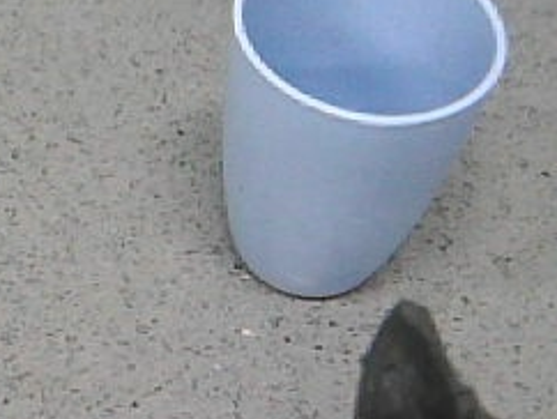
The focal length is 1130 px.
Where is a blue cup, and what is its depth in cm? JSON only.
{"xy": [371, 49], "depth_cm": 37.6}
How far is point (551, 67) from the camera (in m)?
0.47
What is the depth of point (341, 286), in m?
0.38
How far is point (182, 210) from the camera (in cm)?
41.4
